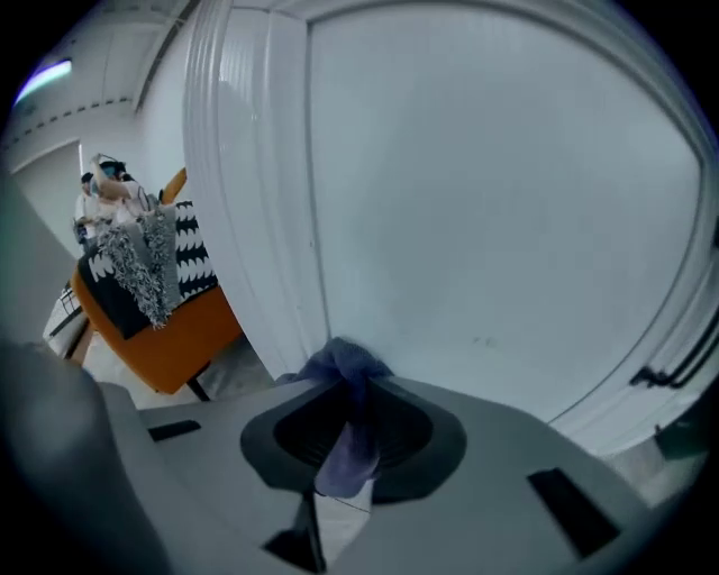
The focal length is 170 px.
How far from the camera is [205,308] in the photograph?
35.0cm

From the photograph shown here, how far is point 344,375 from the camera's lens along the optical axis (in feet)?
0.336

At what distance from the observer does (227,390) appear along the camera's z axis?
464 millimetres

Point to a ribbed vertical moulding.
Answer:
(243, 190)

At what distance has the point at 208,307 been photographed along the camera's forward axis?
359mm

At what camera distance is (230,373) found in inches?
20.30
